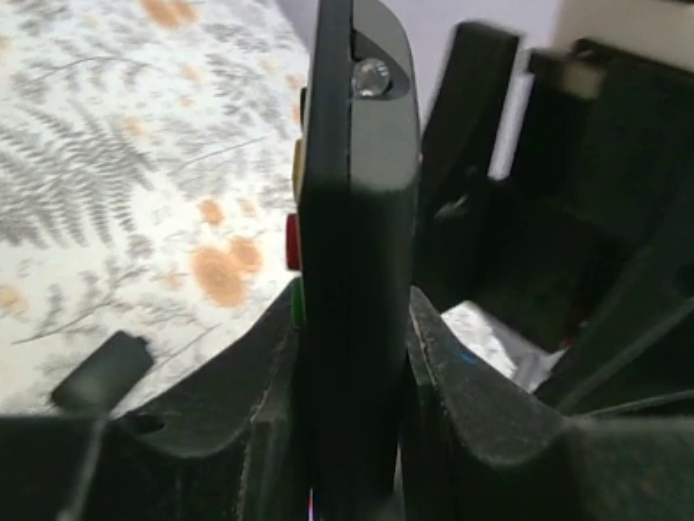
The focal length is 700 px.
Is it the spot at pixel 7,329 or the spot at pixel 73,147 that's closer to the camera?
The spot at pixel 7,329.
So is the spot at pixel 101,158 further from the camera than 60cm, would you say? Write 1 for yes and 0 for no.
0
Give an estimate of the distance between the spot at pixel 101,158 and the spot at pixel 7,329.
14.6cm.
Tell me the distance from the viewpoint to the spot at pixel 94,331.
36.8cm.
